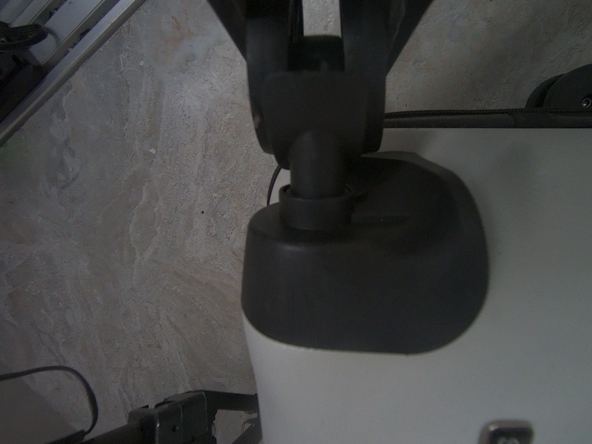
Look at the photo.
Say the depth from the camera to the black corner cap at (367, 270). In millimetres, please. 59 mm.
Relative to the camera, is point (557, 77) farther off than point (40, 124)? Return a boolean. False
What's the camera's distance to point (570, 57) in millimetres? 202 mm.
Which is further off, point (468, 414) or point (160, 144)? Point (160, 144).
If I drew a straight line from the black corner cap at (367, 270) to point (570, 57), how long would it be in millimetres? 325 mm.
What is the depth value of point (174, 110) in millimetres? 277 mm.
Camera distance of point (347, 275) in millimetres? 60 mm.
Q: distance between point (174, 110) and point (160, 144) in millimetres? 39 mm.
